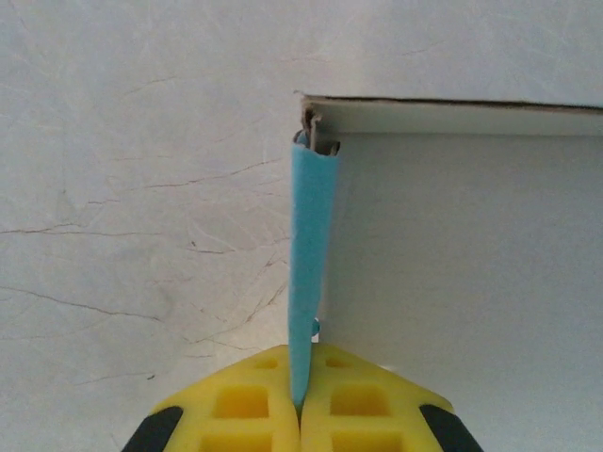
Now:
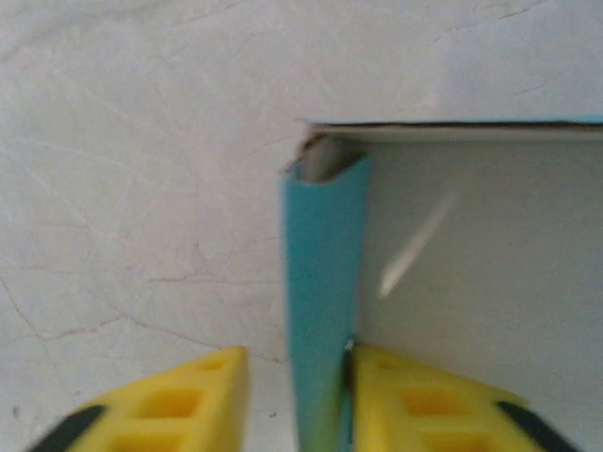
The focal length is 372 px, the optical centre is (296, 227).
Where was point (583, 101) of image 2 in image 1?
[460, 67]
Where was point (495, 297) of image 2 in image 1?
[378, 248]
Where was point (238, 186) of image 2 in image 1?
[116, 127]
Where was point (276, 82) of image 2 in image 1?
[162, 14]
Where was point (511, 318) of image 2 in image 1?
[392, 269]
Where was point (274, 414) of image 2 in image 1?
[152, 376]
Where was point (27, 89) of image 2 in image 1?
out of view
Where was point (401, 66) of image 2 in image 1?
[297, 13]
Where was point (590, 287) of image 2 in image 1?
[459, 239]
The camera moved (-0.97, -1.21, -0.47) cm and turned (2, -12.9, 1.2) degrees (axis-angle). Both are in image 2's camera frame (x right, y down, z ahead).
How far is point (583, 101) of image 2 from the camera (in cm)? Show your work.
Match in image 1: (460, 67)
Lens distortion: small
Without the rotation = (460, 67) rotated by (-2, 12.9, -1.2) degrees = (565, 57)
Shift in y = 57 - 101 = -44 px
Pixels from centre = 57 - 227 = -170 px
Depth = (focal length * move down - pixels from centre * move ahead) / shift = (372 * (-1.21) - (-170) * (-0.47)) / (-44) = (-450.12 - 79.9) / (-44) = -530.02 / (-44) = 12.0 cm
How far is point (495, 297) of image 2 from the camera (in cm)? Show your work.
Match in image 1: (378, 248)
Lens distortion: small
Without the rotation = (378, 248) rotated by (-2, 12.9, -1.2) degrees = (473, 261)
Shift in y = 261 - 297 = -36 px
Pixels from centre = 261 - 227 = 34 px
Depth = (focal length * move down - pixels from centre * move ahead) / shift = (372 * (-1.21) - 34 * (-0.47)) / (-36) = (-450.12 - (-15.98)) / (-36) = -434.14 / (-36) = 12.1 cm
